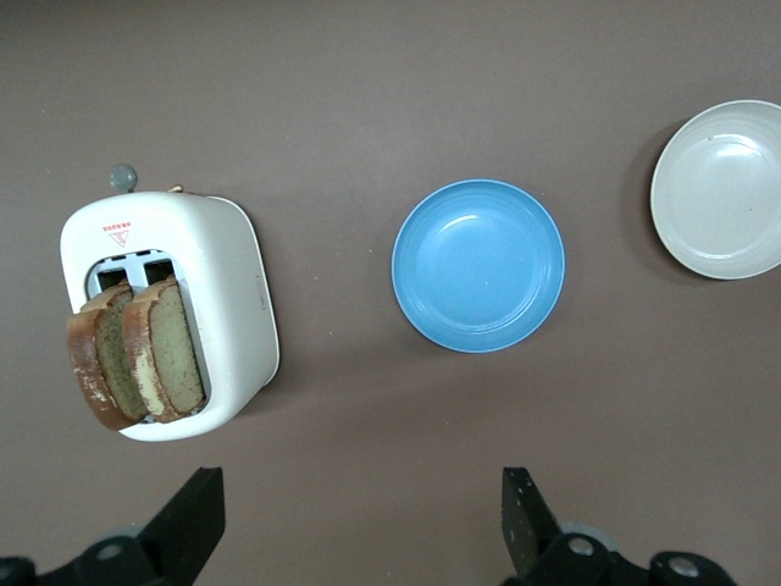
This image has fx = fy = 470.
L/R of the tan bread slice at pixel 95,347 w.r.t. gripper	left
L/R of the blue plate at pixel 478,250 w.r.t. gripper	right
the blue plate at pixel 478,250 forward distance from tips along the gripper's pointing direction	402 mm
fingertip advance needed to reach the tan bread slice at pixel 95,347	180 mm
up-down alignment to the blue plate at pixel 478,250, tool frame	83 mm up
